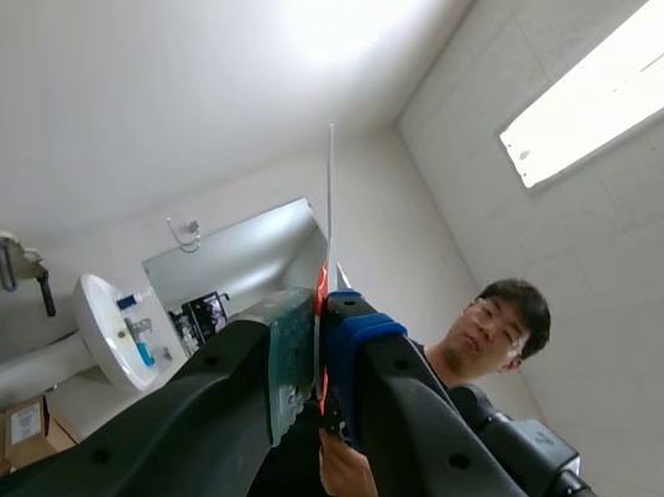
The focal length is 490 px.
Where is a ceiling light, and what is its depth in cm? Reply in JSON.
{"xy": [617, 85], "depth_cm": 143.9}
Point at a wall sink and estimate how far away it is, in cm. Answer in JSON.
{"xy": [114, 324], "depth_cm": 205.9}
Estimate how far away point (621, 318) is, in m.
1.838
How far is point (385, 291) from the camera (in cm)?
251.1
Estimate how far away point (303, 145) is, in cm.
231.8
